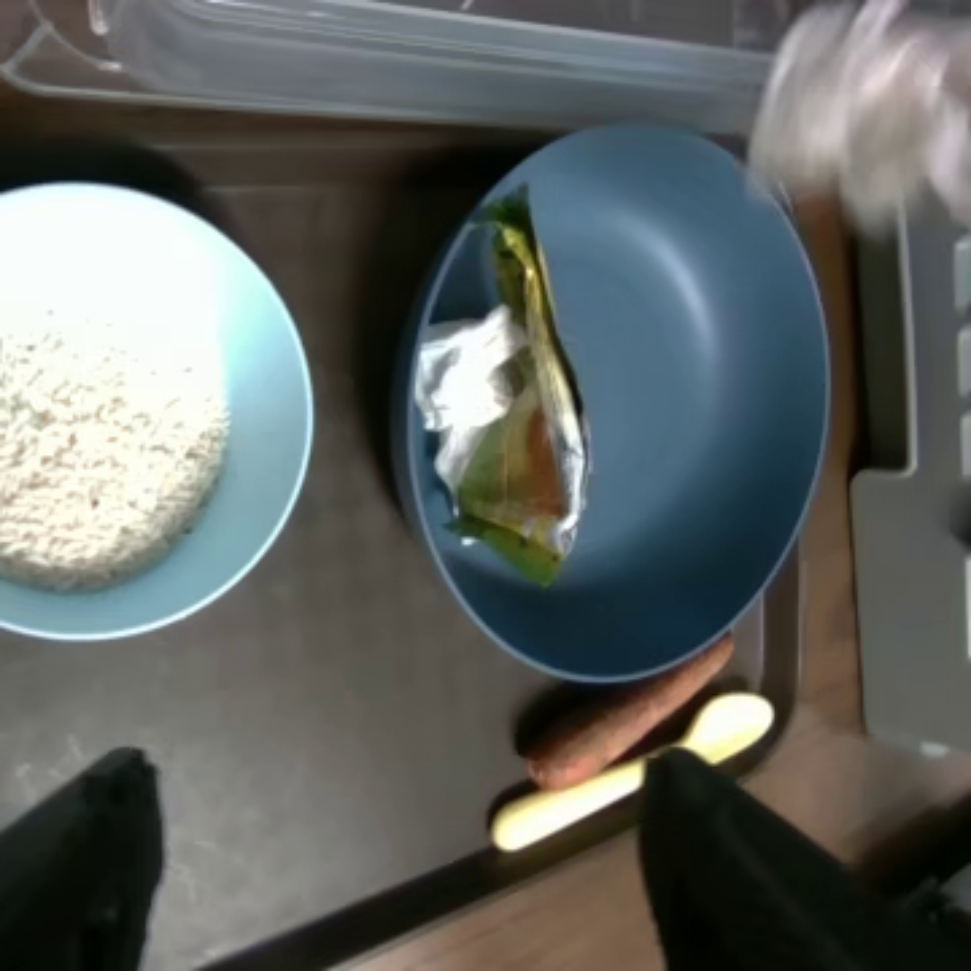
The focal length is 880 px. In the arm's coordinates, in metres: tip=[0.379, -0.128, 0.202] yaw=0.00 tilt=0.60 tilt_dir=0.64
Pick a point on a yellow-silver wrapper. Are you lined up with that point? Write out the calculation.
Yellow-silver wrapper: pixel (508, 427)
Spot straight below the gripper: (88, 538)
Offset right in the picture ≈ 0.142 m
Offset up in the picture ≈ 0.031 m
Picture right, in the arm's axes = (cos(yaw), sin(yaw)) = (cos(0.00), sin(0.00)) = (1.000, 0.000)
Picture up, in the arm's axes = (-sin(yaw), cos(yaw)) = (0.000, 1.000)
Move = offset right × picture right + offset up × picture up = 0.142 × (1.000, 0.000) + 0.031 × (0.000, 1.000) = (0.142, 0.031) m
New position = tip + move = (0.379, -0.128) + (0.142, 0.031) = (0.521, -0.097) m
Length of the move = √(0.142² + 0.031²) = 0.145 m
Lined up (within 0.02 m)? 0.145 ≥ 0.02, so no
